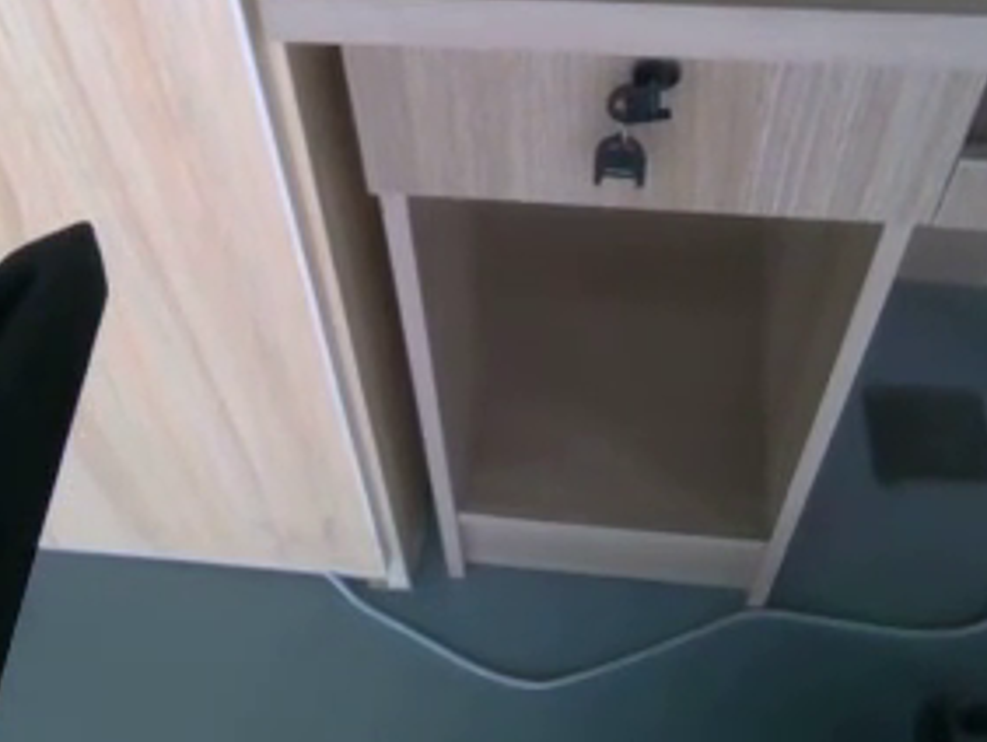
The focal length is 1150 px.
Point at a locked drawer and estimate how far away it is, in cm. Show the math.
Position in the image: (705, 138)
Endpoints: (359, 125), (957, 145)
Size in pixels = sqrt((957 - 359)^2 + (145 - 125)^2) = 598 px
Real size ≈ 29.6 cm
Distance = focal length * real size / size in pixels = 1150 * 29.6 / 598 = 56.9 cm
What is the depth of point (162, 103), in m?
0.55
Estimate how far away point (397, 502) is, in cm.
91.0
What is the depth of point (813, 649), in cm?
103.1
